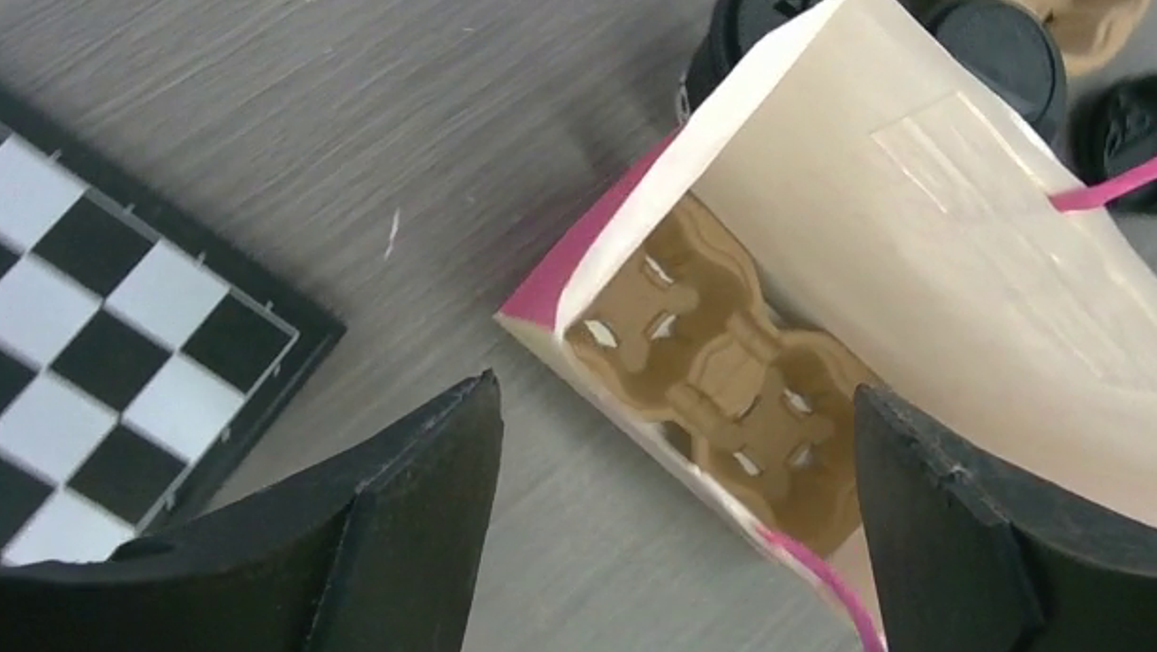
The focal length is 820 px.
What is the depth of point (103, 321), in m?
0.35
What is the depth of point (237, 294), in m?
0.37
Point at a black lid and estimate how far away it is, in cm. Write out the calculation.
Position in the image: (991, 33)
Edges: (953, 0), (1065, 100)
Apparent span = sqrt((1065 - 953)^2 + (100 - 0)^2) = 150 px
True span: about 7.4 cm
Distance from the camera = focal length * true span / apparent span = 820 * 7.4 / 150 = 40.5 cm
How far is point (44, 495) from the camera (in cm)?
34.4
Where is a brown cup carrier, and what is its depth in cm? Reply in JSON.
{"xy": [678, 344], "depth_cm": 42.8}
